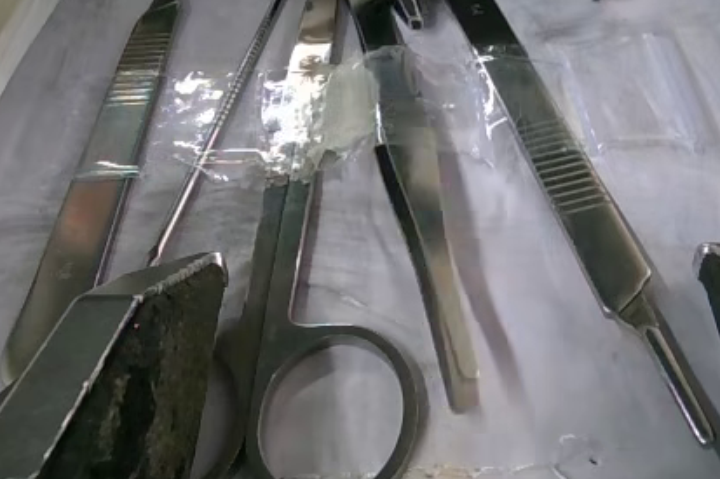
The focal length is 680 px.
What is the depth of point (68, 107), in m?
0.134
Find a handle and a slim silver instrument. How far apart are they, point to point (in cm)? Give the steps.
Handle: pixel (300, 342), depth ≈ 9.9 cm
Slim silver instrument: pixel (611, 255), depth ≈ 10.1 cm
Gap across the image ≈ 4.8 cm
Depth gap = 10.1 − 9.9 = 0.2 cm
Total distance = √(gap across the image² + depth gap²) = √(4.8² + 0.2²) = 4.8 cm
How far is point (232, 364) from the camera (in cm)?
9.8
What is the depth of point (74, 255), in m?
0.110
